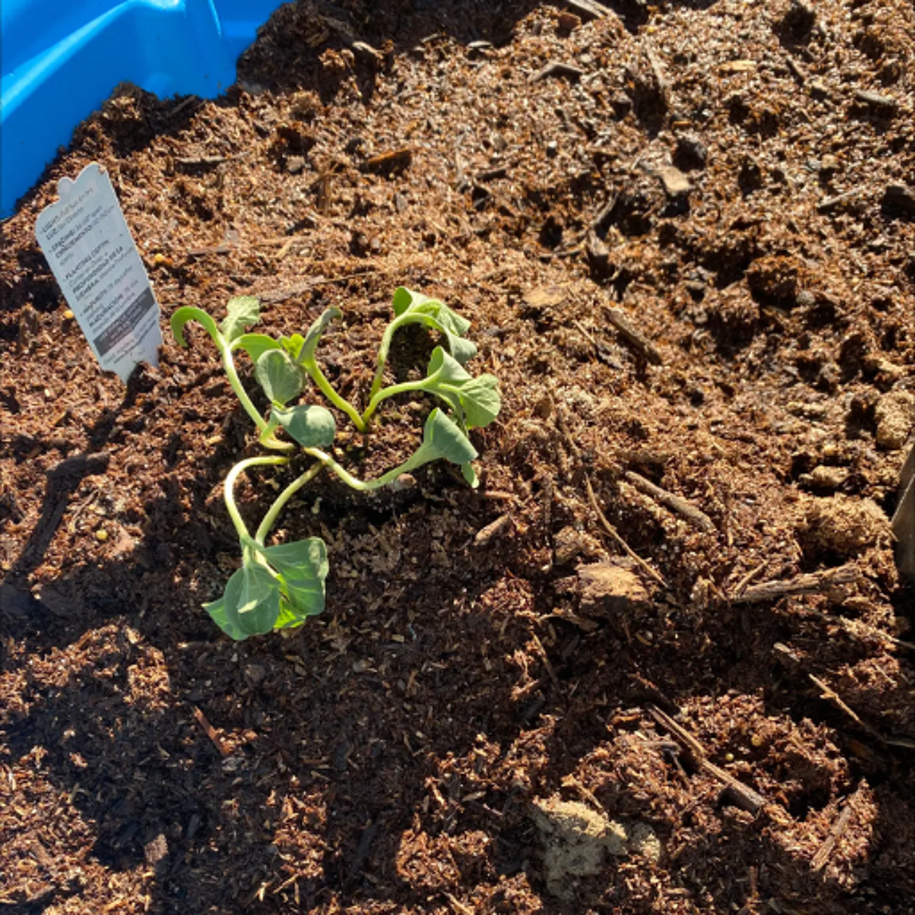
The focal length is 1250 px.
1. Width of the wood chip at (799,585) please. Tell me briefly.
Probably around 7 mm.
2. What does the wood chip at (799,585) measure lengthwise? Tell me briefly.
Looks like 60 mm.
3. From the image, estimate how long the small stick at (597,504) really is. Tell me briefly.
About 98 mm, I think.
4. Measure the width of the white plant tag at (100,272) from the image. Tell me briefly.
40 mm
5. Estimate the green seedling at (315,431)'s real width, not how big it looks in the image. Tell me briefly.
Best guess: 144 mm.
6. Estimate the small rock at (574,842)'s real width, not how big it looks in the image. Tell me briefly.
My estimate is 41 mm.
